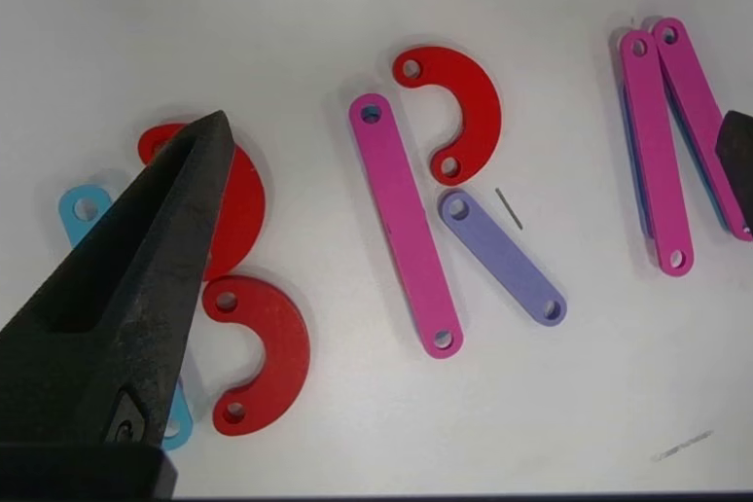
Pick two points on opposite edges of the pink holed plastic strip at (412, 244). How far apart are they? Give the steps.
Actual size ≈ 13.1 cm
Edge pixels: (364, 96), (448, 356)
Apparent size = sqrt((448 - 364)^2 + (356 - 96)^2) = 273 px
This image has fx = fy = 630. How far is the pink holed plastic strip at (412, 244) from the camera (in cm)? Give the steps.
Depth = focal length * actual size / apparent size = 630 * 13.1 / 273 = 30.2 cm
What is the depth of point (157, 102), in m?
0.278
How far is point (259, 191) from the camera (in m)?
0.283
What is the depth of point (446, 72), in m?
0.305
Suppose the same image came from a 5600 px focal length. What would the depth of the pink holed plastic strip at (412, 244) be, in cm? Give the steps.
Depth = focal length * actual size / apparent size = 5600 * 13.1 / 273 = 268.7 cm
